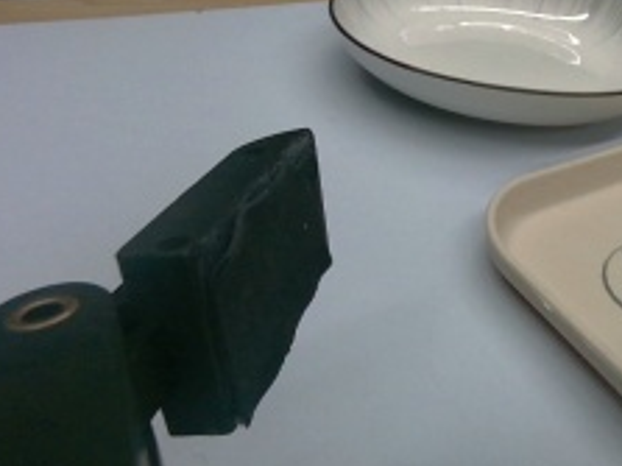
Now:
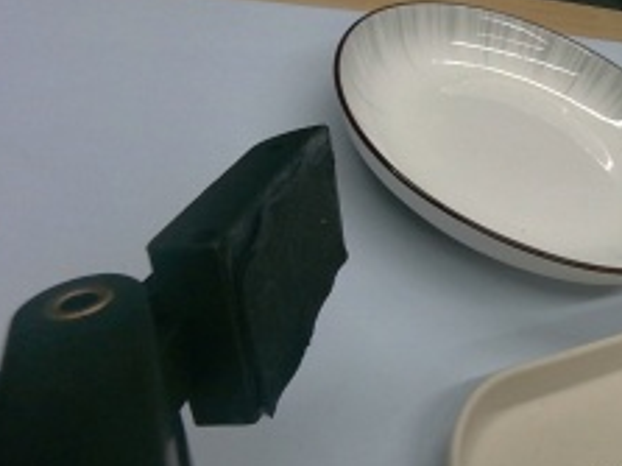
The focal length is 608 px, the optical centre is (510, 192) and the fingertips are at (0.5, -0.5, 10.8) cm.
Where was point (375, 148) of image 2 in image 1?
[374, 50]
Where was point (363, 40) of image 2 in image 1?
out of view
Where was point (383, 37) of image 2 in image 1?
out of view
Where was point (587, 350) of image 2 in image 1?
[594, 158]
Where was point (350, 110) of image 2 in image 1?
[349, 34]
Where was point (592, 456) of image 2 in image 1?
[614, 231]
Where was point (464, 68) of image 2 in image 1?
[439, 11]
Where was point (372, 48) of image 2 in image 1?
[358, 5]
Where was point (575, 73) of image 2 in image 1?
out of view
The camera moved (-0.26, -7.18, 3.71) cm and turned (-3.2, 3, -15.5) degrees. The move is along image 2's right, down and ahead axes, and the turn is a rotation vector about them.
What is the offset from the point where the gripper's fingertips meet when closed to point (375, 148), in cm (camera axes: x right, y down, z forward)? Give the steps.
Match in image 1: (374, 50)
Lens distortion: small
With the camera's turn undone = (374, 50) rotated by (3.2, -3, 15.5) degrees = (387, -24)
Disparity in y = -24 - 148 = -172 px
Pixels from centre = -24 - 192 = -216 px
Depth = (focal length · move down - pixels from centre · move ahead) / disparity = (608 · (-7.18) - (-216) · 3.71) / (-172) = (-4365.44 - (-801.36)) / (-172) = -3564.08 / (-172) = 20.7 cm
Right of the camera = (x - centre x) · depth / focal length = (375 - 510) · 20.7 / 608 = -4.6 cm
Down from the camera = (y - centre y) · depth / focal length = (148 - 192) · 20.7 / 608 = -1.5 cm
Offset = (right, down, depth) - fingertips = (-4.6, -1.5, 20.7) - (0.5, -0.5, 10.8) = (-5.1, -1.0, 9.9) cm
Would the fingertips close on that exact spot? no
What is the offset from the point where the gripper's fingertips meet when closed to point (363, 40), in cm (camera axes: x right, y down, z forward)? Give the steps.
Match in image 1: out of view, so can't triangulate
Estimated depth ≈ 25.9 cm
Right of the camera = (x - centre x) · depth / focal length = (363 - 510) · 25.9 / 608 = -6.3 cm
Down from the camera = (y - centre y) · depth / focal length = (40 - 192) · 25.9 / 608 = -6.5 cm
Offset = (right, down, depth) - fingertips = (-6.3, -6.5, 25.9) - (0.5, -0.5, 10.8) = (-6.8, -6.0, 15.1) cm
Would the fingertips close on that exact spot? no
